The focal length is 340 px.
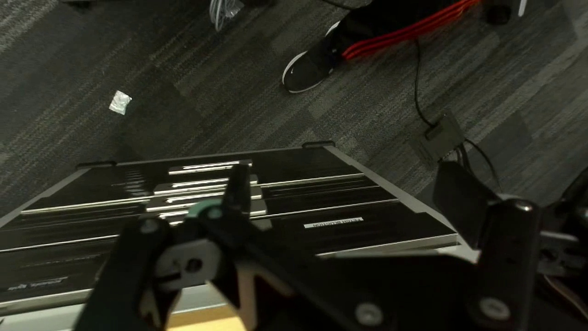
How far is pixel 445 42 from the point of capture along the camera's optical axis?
1278 millimetres

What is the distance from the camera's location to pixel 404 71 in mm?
1257

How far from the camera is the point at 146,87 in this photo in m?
1.115

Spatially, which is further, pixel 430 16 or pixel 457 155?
pixel 457 155

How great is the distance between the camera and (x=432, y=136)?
1319 mm

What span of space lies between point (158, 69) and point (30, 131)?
1.502 feet

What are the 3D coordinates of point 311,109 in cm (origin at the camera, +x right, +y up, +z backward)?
(5.7, 20.5, -121.6)

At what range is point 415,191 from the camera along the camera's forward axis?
52.20 inches

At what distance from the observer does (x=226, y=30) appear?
1120 mm

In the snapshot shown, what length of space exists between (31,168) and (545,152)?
197.4cm

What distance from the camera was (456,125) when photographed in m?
1.324

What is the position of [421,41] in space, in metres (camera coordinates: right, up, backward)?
(0.473, 0.470, -1.263)

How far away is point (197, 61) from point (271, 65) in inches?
9.71

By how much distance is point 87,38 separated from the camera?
106.4 centimetres

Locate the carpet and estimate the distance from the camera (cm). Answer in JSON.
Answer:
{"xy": [229, 92], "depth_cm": 115.6}

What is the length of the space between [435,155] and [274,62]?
0.720m
